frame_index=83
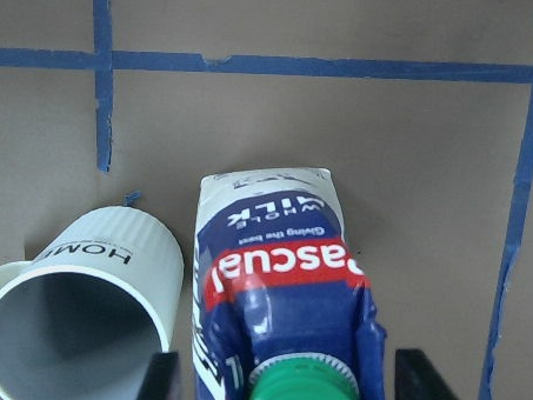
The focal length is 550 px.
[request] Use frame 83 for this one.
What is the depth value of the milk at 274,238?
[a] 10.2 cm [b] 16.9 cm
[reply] b
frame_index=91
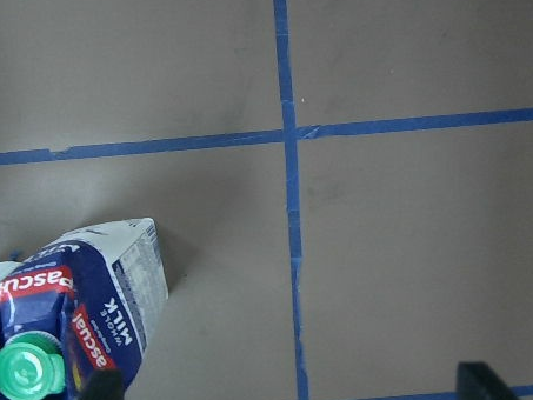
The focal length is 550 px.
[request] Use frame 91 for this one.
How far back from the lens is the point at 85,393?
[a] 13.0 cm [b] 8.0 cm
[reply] a
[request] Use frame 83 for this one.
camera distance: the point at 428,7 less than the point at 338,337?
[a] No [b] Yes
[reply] a
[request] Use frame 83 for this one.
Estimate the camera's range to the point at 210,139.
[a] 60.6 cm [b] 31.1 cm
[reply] b
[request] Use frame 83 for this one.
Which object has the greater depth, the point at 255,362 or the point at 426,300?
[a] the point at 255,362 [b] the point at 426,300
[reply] b
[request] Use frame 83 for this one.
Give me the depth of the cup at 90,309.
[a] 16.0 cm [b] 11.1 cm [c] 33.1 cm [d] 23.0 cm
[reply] c
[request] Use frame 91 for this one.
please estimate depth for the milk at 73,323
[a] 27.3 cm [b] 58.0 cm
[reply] a
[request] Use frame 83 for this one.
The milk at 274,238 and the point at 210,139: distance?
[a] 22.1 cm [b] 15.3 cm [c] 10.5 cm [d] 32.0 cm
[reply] b
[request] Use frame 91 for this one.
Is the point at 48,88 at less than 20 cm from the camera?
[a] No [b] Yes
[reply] a
